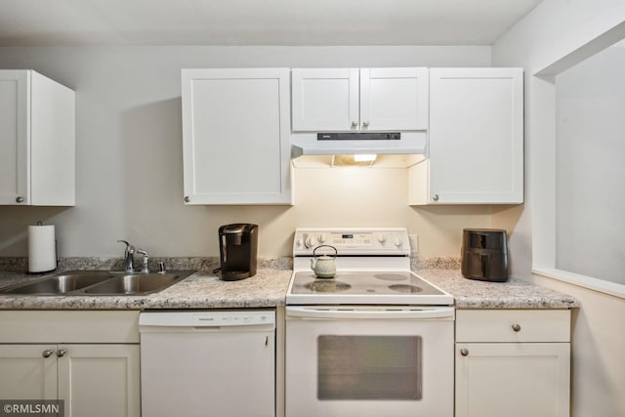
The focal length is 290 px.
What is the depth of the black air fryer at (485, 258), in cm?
164.9
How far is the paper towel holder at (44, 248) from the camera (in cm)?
190.4
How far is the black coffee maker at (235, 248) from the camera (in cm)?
171.1
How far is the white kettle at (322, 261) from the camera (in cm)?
170.8
